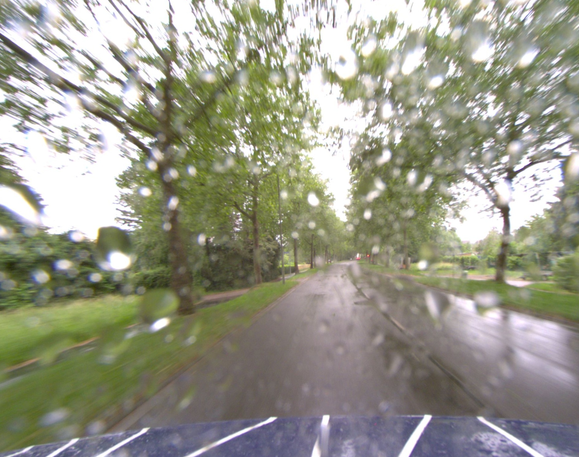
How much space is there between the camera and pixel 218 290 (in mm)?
31759

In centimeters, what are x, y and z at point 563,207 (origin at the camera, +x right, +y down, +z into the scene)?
(4114, -333, 4069)

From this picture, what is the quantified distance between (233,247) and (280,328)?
25.2 m

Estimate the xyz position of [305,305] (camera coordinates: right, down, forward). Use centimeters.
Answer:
(69, 301, 1147)

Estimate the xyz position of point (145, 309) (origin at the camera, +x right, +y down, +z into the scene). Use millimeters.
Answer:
(-8715, 5102, 19480)

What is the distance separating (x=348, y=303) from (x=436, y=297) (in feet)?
13.9

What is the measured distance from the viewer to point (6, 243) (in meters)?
22.9

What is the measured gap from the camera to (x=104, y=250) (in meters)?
27.1

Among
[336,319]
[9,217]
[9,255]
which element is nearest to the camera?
[336,319]

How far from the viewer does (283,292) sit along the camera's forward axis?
1519cm

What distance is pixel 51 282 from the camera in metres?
22.5

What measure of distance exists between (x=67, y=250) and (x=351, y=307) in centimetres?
2353

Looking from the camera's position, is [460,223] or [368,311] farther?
[460,223]

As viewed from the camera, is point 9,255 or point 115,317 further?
point 9,255

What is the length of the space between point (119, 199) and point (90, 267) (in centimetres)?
2234

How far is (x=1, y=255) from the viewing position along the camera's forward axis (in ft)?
66.6

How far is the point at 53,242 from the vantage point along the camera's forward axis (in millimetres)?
23562

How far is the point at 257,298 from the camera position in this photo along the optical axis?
42.9ft

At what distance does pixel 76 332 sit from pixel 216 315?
7.24 metres

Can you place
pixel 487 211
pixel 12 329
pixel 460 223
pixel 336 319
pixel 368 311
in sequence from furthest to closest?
pixel 460 223
pixel 487 211
pixel 12 329
pixel 368 311
pixel 336 319

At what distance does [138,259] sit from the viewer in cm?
3701

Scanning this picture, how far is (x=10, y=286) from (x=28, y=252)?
2.71 metres

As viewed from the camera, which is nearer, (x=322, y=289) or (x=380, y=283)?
(x=322, y=289)
